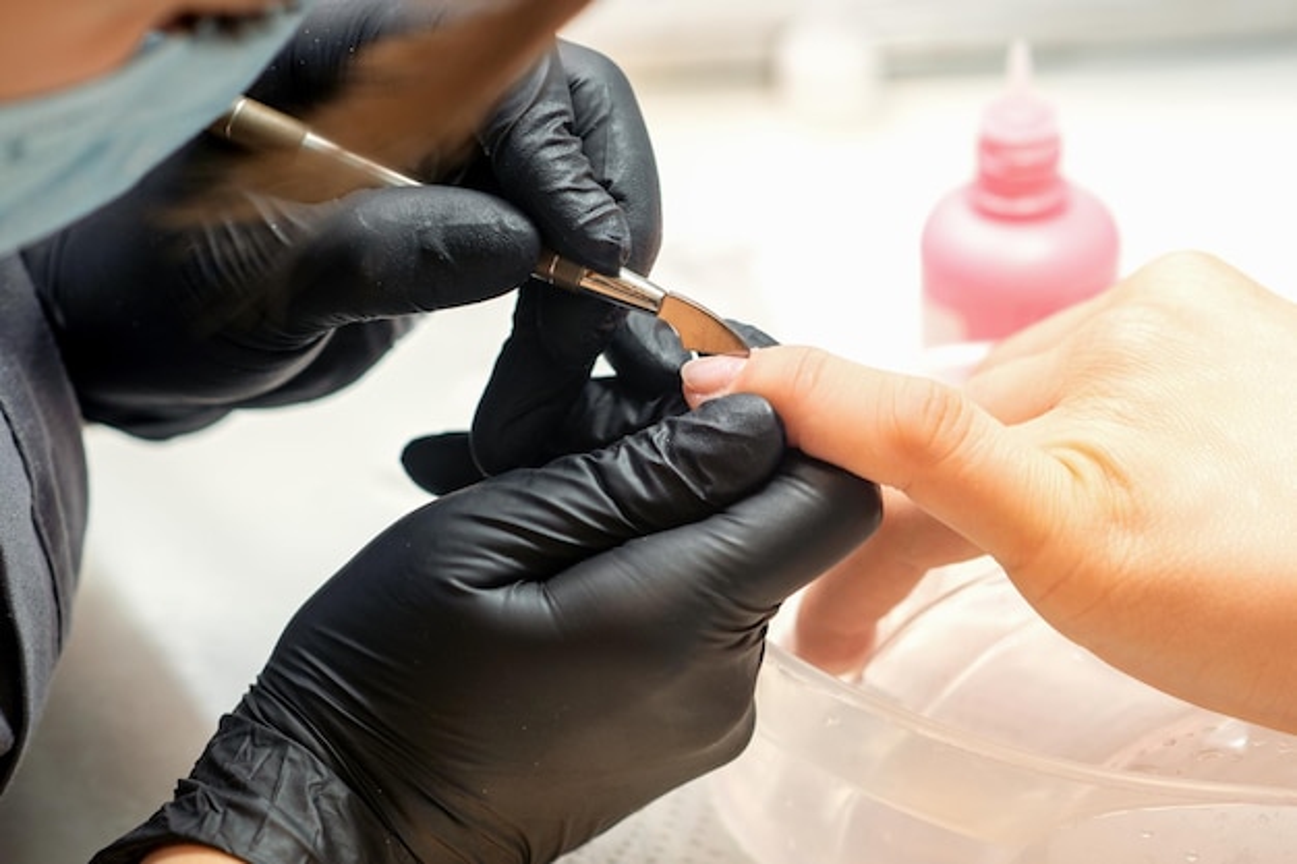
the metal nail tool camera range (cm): 45.9
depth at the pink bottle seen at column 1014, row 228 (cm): 63.7
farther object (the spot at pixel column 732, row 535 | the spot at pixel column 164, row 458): spot at pixel column 164, row 458
